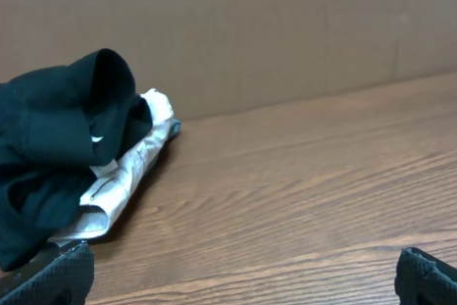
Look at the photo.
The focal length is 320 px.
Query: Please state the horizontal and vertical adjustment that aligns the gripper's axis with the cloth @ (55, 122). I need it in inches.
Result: left 7.7 inches, down 1.8 inches
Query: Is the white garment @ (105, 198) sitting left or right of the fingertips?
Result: left
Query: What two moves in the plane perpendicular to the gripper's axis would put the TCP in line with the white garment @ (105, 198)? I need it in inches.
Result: left 5.6 inches, down 4.5 inches
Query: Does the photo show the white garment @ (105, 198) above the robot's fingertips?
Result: yes
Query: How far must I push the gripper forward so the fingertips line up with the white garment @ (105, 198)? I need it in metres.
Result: 0.194 metres
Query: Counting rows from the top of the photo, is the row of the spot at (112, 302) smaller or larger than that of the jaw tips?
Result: larger
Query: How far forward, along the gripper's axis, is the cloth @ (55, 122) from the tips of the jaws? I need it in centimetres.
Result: 22.8 centimetres
